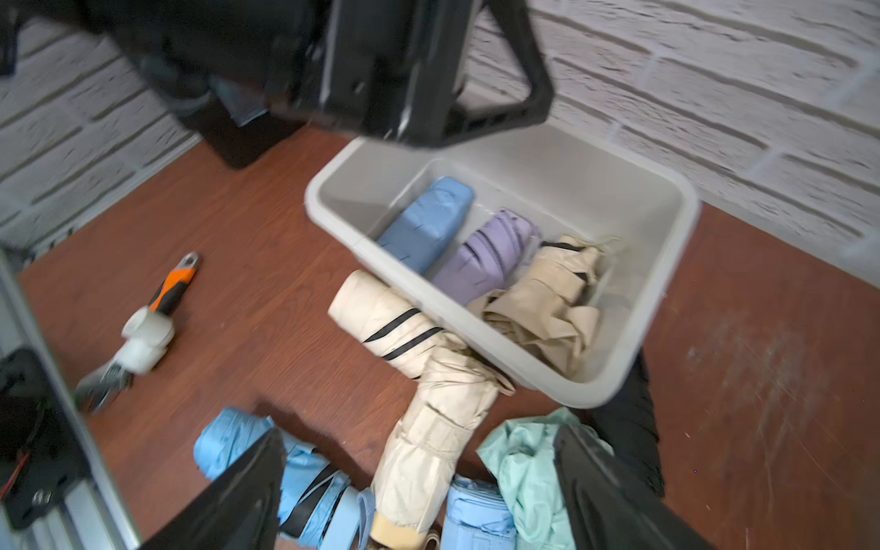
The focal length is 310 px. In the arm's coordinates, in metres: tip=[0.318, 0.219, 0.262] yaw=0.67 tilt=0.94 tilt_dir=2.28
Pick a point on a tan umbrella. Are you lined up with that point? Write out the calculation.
Tan umbrella: at (438, 429)
Spot straight below the gripper: (436, 441)
Error right in the picture ≈ 0.002 m
Error up in the picture ≈ 0.009 m
Picture right, in the arm's axes = (cos(yaw), sin(yaw)) = (cos(0.67), sin(0.67)) = (0.784, 0.621)
Picture up, in the arm's axes = (-sin(yaw), cos(yaw)) = (-0.621, 0.784)
Move = error right · picture right + error up · picture up = 0.002 · (0.784, 0.621) + 0.009 · (-0.621, 0.784) = (-0.004, 0.008) m
New position = tip + move = (0.318, 0.219) + (-0.004, 0.008) = (0.314, 0.227) m
Length of the move = √((-0.004)² + 0.008²) = 0.009 m
Lined up (within 0.02 m)? 0.009 < 0.02, so yes
